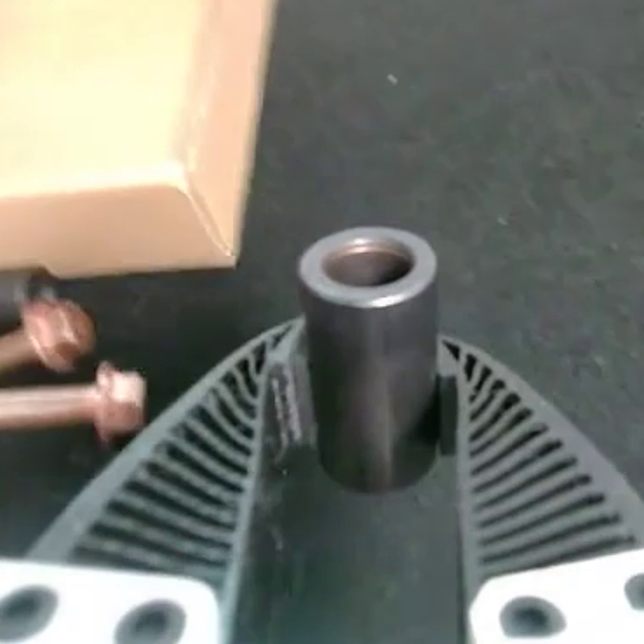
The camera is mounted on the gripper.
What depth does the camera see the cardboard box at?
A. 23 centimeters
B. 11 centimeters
A.
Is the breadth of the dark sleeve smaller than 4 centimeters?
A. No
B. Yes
B.
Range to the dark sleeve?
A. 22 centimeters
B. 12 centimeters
B.
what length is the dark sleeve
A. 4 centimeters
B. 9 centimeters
A.
